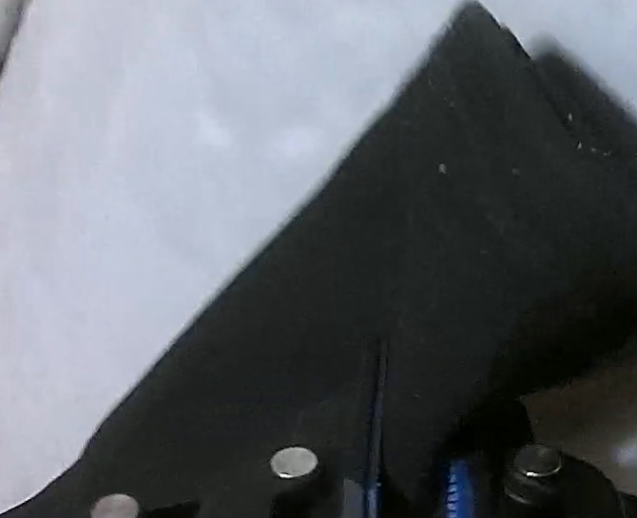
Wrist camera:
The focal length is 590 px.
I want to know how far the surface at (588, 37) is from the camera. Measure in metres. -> Depth: 0.152 m.
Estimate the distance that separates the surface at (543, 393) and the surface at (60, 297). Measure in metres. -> They're about 0.378 m apart.
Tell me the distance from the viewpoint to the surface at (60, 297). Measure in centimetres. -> The surface at (60, 297) sits about 42.2 cm away.
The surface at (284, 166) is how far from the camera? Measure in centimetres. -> 24.2 cm or so.
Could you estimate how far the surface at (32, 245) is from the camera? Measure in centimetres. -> I'd estimate 51.3 cm.
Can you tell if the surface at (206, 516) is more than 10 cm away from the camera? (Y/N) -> N
